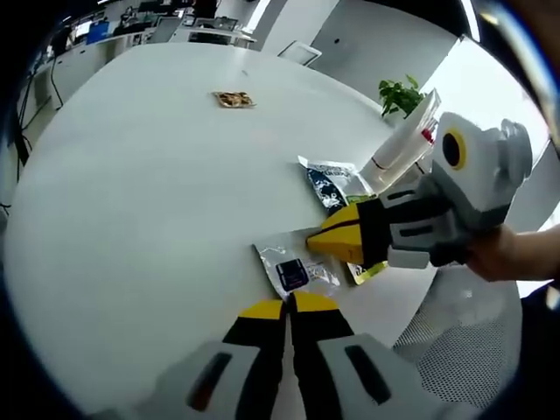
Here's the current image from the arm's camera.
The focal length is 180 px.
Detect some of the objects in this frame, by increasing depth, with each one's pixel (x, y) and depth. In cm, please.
- brown snack packet: [234, 100], 25.8 cm
- green potted plant: [395, 96], 72.5 cm

